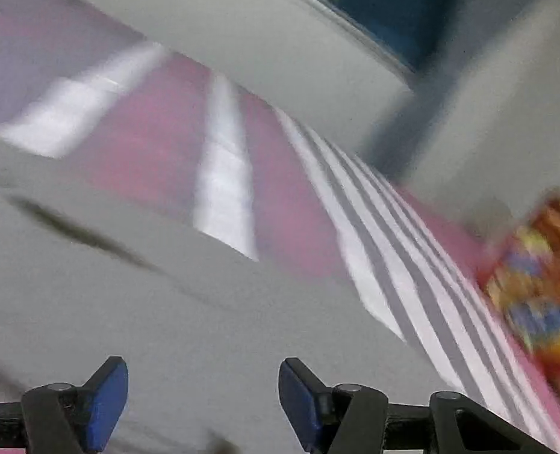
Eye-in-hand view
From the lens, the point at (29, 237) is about 0.24 m away.
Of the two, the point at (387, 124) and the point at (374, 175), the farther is the point at (387, 124).
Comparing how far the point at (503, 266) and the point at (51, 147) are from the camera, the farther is the point at (503, 266).
